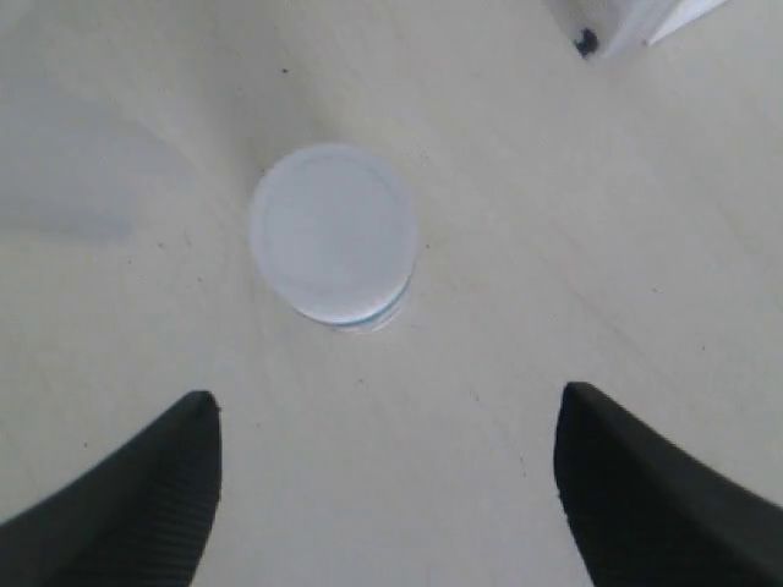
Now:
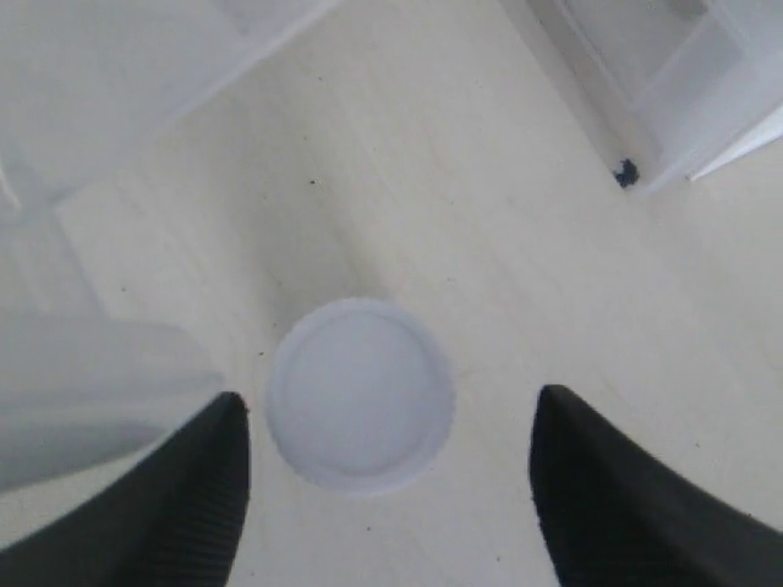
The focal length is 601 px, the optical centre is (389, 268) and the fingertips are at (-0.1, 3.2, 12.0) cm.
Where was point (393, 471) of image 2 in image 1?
[367, 290]
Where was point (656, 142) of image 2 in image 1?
[611, 4]
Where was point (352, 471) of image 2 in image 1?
[331, 292]
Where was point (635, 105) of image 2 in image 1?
out of view
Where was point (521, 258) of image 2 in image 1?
[488, 132]
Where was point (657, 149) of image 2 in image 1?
[613, 14]
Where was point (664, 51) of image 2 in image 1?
out of view
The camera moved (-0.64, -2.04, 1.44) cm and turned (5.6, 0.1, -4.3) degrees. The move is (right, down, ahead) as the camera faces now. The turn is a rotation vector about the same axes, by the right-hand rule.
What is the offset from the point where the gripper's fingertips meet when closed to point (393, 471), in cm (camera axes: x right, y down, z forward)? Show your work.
Same point in image 1: (367, 290)
Lens distortion: small
With the camera's turn undone = (367, 290) rotated by (-5.6, -0.1, 4.3) degrees = (362, 347)
Shift in y = 347 − 471 = -124 px
Pixels from centre = 347 − 268 = 79 px
Depth = (focal length × move down − pixels from centre × move ahead) ÷ shift = (601 × (-2.04) − 79 × 1.44) ÷ (-124) = (-1226.04 − 113.76) ÷ (-124) = -1339.8 ÷ (-124) = 10.8 cm
Right of the camera = (x − centre x) × depth ÷ focal length = (393 − 389) × 10.8 ÷ 601 = 0.1 cm
Down from the camera = (y − centre y) × depth ÷ focal length = (471 − 268) × 10.8 ÷ 601 = 3.6 cm
From the fingertips = (right, down, depth) − fingertips = (0.1, 3.6, 10.8) − (-0.1, 3.2, 12.0) = (0.2, 0.4, -1.2) cm
Between the fingers? yes
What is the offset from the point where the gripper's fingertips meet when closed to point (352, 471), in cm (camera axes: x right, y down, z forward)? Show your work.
Same point in image 1: (331, 292)
Lens distortion: small
With the camera's turn undone = (331, 292) rotated by (-5.6, -0.1, 4.3) degrees = (326, 347)
Shift in y = 347 − 471 = -124 px
Pixels from centre = 347 − 268 = 79 px
Depth = (focal length × move down − pixels from centre × move ahead) ÷ shift = (601 × (-2.04) − 79 × 1.44) ÷ (-124) = (-1226.04 − 113.76) ÷ (-124) = -1339.8 ÷ (-124) = 10.8 cm
Right of the camera = (x − centre x) × depth ÷ focal length = (352 − 389) × 10.8 ÷ 601 = -0.7 cm
Down from the camera = (y − centre y) × depth ÷ focal length = (471 − 268) × 10.8 ÷ 601 = 3.6 cm
From the fingertips = (right, down, depth) − fingertips = (-0.7, 3.6, 10.8) − (-0.1, 3.2, 12.0) = (-0.6, 0.4, -1.2) cm
Between the fingers? yes
